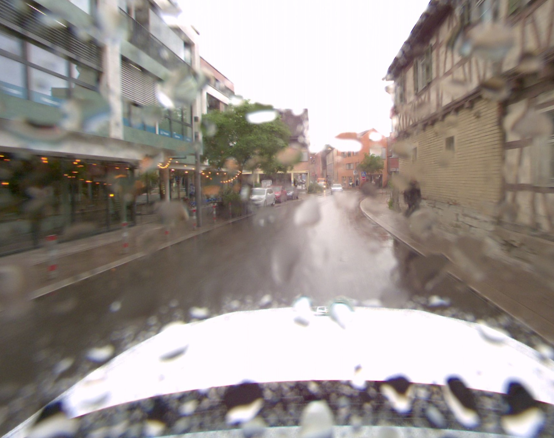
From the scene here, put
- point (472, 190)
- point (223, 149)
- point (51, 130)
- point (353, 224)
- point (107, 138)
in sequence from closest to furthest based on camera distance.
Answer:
point (472, 190) < point (51, 130) < point (107, 138) < point (353, 224) < point (223, 149)

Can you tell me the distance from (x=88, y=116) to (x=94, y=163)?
5.19 m

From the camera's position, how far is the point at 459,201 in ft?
26.8

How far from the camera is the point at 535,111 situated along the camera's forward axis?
497 centimetres

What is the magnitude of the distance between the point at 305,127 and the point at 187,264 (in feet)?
139

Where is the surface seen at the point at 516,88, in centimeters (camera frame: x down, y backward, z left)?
(-242, -530, -454)

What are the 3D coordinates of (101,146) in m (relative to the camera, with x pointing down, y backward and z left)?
(-2.23, -10.44, 5.22)

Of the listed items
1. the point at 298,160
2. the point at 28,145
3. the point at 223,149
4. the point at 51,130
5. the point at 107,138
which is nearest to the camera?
the point at 28,145

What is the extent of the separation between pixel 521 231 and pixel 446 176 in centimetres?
381

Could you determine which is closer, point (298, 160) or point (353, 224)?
point (353, 224)

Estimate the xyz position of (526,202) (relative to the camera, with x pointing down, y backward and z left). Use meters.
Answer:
(-0.27, -5.40, -4.66)

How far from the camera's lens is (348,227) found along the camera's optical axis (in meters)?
11.1

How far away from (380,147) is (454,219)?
59.0 m

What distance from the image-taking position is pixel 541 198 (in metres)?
4.99

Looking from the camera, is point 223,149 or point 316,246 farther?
point 223,149

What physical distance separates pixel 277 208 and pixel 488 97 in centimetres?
1778

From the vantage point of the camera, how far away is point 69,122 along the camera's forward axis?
8.88m

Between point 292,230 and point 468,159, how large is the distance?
5.84 meters

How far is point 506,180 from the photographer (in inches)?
236

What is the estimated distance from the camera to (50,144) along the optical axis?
8689 mm

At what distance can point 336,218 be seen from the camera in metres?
14.5

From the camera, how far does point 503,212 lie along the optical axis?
620 cm

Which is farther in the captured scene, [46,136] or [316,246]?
[46,136]
